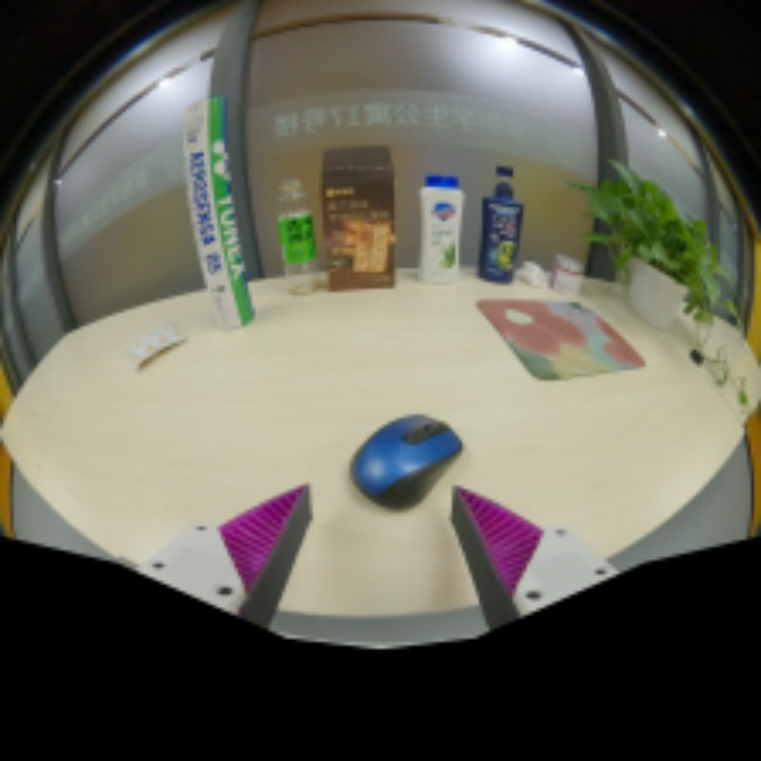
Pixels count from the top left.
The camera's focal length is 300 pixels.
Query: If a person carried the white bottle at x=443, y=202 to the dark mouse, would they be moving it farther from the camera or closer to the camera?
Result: closer
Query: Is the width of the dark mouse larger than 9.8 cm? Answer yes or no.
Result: no
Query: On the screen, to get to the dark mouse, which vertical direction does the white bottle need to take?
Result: down
